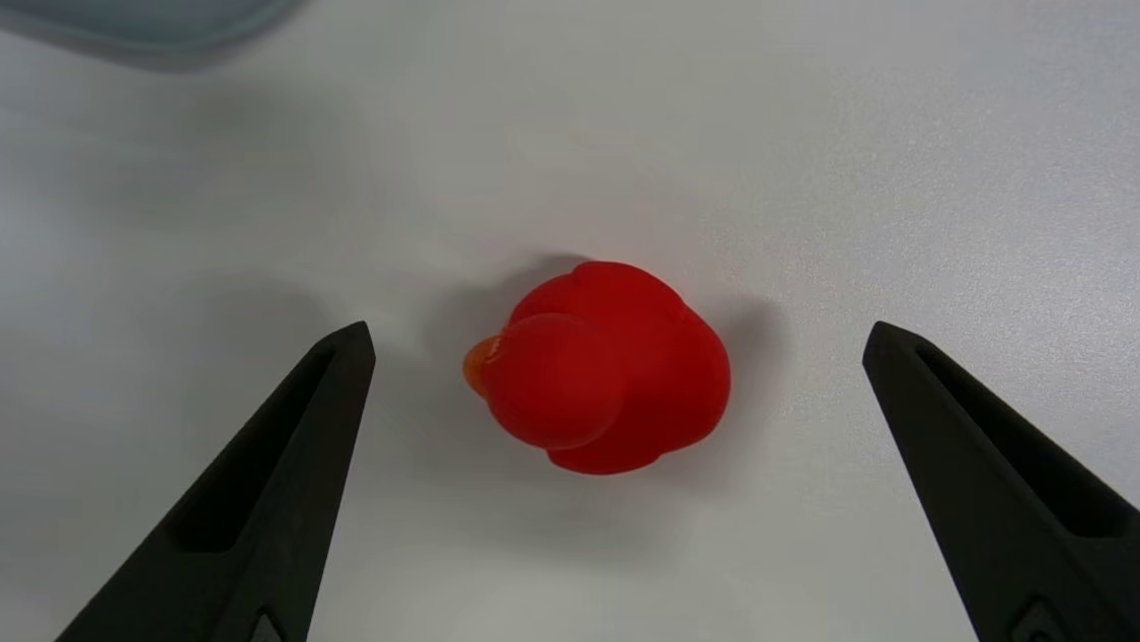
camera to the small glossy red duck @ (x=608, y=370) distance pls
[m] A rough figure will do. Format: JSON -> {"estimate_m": 0.12}
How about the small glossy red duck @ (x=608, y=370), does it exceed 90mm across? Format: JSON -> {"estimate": false}
